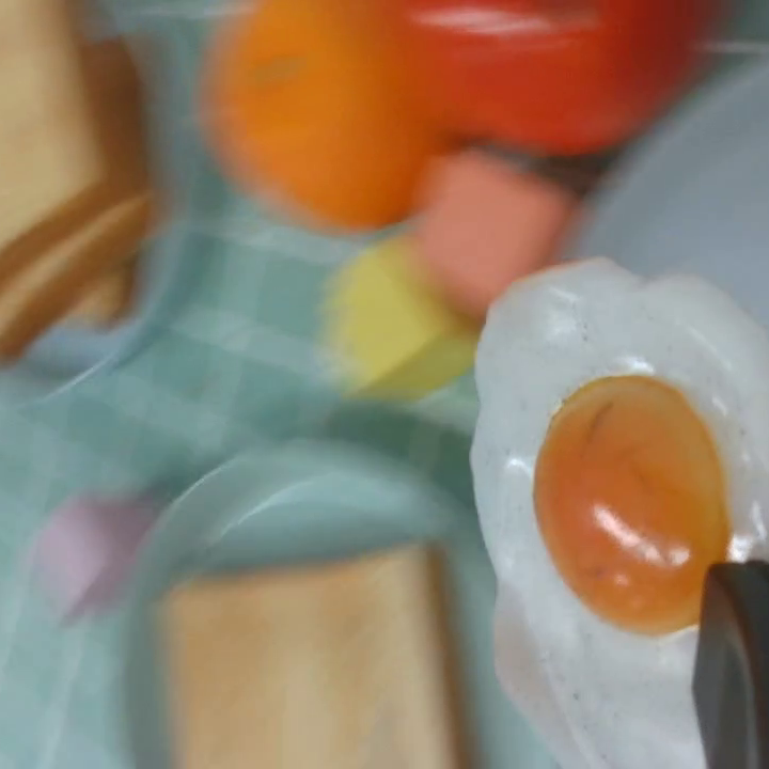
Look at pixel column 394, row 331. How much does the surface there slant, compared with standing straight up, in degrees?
79°.
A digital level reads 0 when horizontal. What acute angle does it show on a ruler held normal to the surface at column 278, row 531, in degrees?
88°.
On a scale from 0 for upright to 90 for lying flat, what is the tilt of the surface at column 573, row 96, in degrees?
14°.
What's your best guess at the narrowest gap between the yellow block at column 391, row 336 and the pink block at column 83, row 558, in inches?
5.0 inches.
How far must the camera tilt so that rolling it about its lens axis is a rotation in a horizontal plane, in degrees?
38°.
